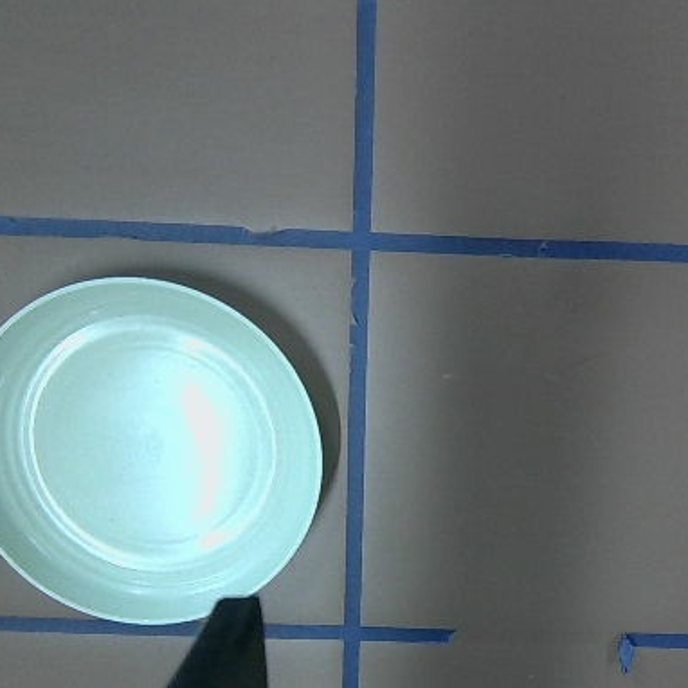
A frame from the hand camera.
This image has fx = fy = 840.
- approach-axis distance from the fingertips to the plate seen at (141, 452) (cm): 31.1
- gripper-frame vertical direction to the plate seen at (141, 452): down
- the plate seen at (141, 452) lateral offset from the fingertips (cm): 19.6 to the left
